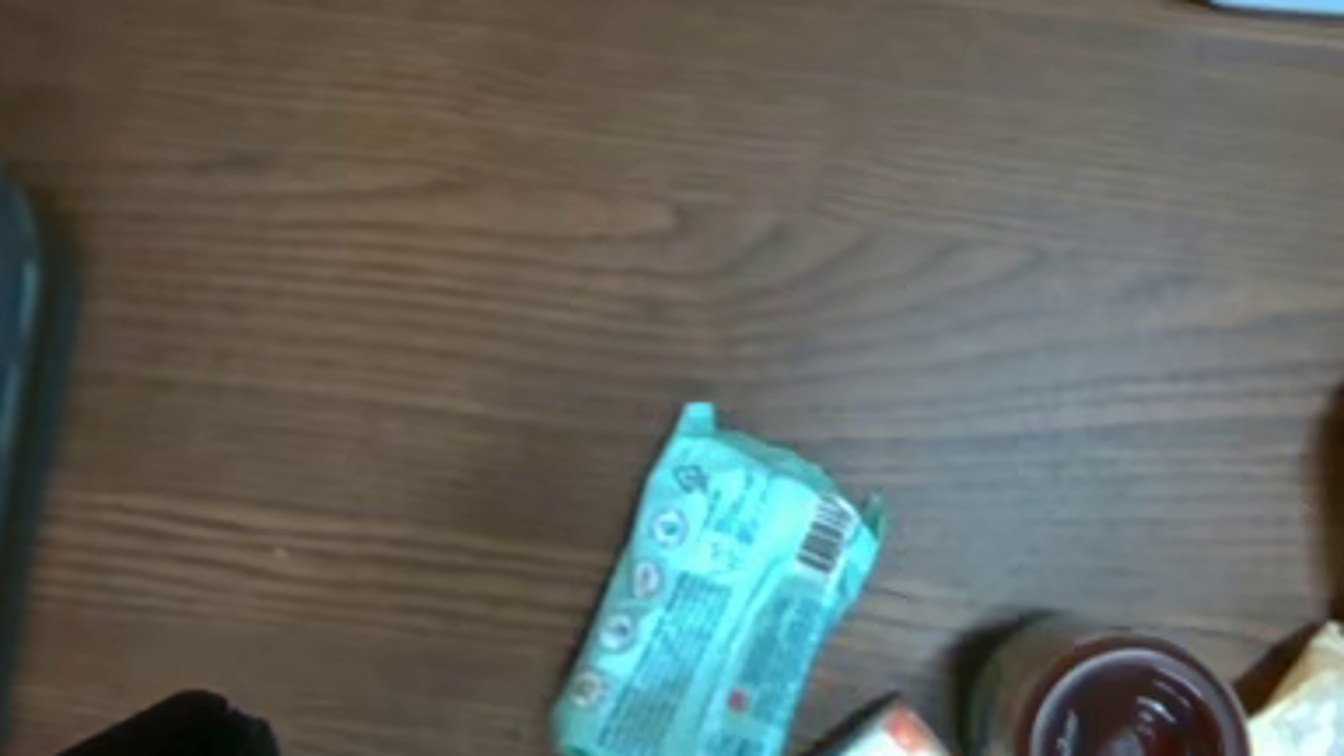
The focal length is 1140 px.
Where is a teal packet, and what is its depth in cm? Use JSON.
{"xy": [750, 551], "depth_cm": 36.7}
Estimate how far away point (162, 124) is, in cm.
40.6
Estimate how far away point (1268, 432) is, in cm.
39.7
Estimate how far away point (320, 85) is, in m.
0.409
